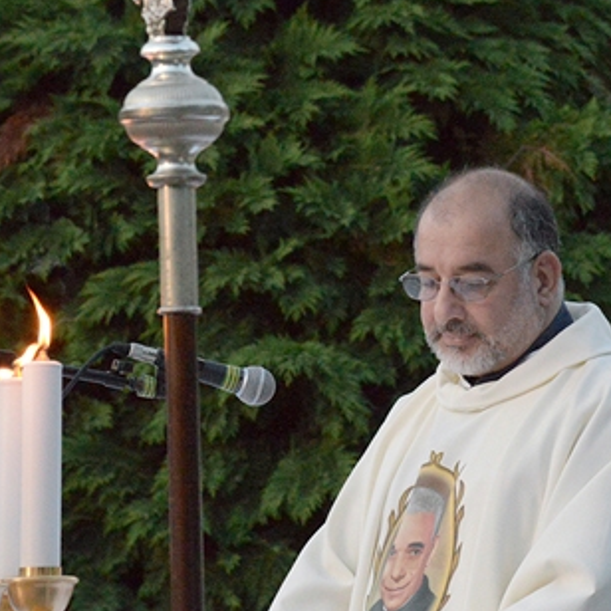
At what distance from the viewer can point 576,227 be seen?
11.9 metres

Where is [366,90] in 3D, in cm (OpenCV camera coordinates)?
(17, -62, 1191)

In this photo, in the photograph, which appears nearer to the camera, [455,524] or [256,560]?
[455,524]

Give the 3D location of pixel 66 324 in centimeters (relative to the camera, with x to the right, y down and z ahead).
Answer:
(-68, 5, 1175)

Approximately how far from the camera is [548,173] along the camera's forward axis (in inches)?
459

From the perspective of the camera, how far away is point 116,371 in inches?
211

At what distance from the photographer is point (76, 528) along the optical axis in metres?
11.5

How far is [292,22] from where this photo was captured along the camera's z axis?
480 inches

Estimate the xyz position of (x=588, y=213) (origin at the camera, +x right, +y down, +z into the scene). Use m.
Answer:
(0.82, -0.27, 11.98)

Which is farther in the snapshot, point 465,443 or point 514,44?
point 514,44

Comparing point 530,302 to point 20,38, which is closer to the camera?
point 530,302

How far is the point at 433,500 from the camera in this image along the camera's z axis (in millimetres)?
7991

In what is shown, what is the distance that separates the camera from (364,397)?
37.3ft

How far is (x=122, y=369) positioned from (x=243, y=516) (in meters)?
5.84

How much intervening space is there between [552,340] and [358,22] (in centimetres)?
444

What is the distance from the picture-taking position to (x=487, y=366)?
800 centimetres

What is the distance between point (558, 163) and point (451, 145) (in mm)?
596

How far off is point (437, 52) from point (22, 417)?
25.4ft

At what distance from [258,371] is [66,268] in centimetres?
722

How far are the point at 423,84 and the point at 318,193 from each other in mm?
533

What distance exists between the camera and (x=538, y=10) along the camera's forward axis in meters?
12.9
